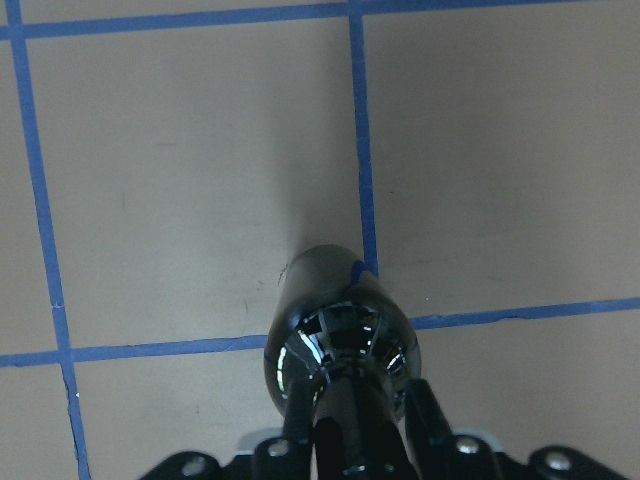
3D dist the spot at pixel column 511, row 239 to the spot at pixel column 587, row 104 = 11.6 centimetres
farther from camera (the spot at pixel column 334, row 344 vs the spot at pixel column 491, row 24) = the spot at pixel column 491, row 24
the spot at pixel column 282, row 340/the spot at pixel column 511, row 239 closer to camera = the spot at pixel column 282, row 340
